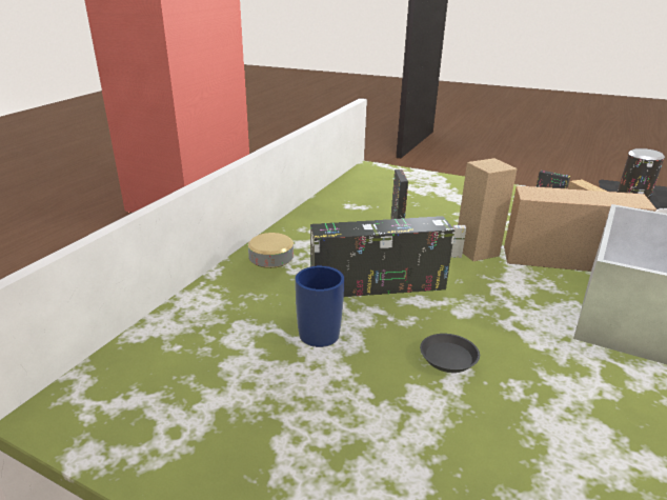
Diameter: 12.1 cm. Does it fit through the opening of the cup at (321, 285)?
no
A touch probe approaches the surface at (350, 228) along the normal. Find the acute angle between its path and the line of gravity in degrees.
0 degrees
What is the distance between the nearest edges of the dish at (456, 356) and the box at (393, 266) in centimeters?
13.5 cm
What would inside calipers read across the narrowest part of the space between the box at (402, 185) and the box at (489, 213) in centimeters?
10.0 cm
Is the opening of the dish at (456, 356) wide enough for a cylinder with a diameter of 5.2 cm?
yes
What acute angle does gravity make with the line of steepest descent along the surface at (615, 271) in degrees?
1 degree
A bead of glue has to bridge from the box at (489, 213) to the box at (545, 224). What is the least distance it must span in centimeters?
1.1 cm
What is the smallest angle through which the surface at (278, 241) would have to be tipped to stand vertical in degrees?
90 degrees
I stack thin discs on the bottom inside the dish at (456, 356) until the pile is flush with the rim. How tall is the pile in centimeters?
1.0 cm
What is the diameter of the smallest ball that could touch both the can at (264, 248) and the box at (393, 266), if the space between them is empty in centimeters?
7.5 cm
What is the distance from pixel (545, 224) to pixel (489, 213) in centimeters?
9.5 cm
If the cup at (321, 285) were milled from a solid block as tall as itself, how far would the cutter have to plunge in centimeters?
9.8 cm
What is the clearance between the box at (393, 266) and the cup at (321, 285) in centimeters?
6.4 cm
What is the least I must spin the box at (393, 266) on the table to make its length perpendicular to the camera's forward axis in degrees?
9 degrees
